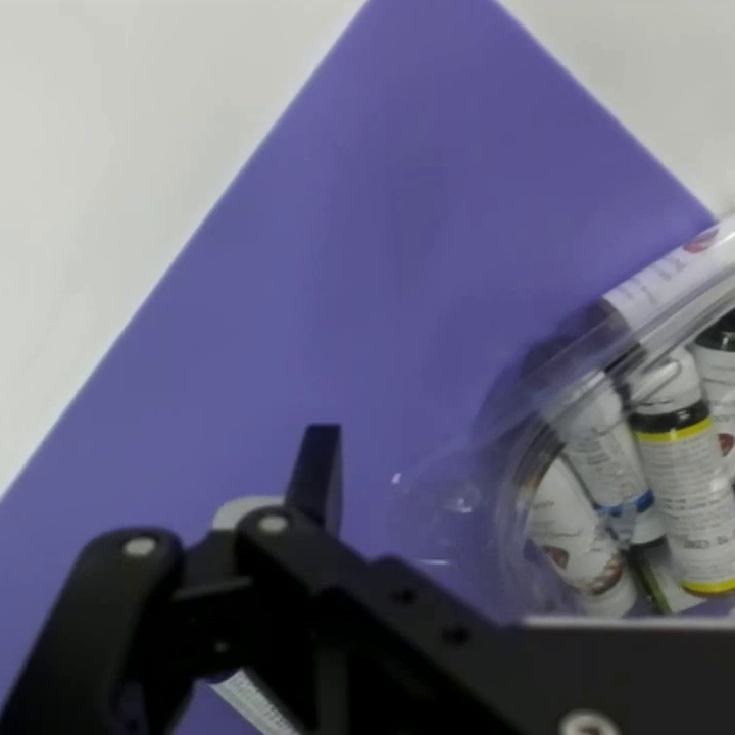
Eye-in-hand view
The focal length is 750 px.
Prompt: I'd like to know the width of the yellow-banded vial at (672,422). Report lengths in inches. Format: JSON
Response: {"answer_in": 0.9}

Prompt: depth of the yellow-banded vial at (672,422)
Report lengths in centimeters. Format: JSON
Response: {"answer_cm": 23.2}

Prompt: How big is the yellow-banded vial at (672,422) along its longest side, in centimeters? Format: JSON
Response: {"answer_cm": 7.7}

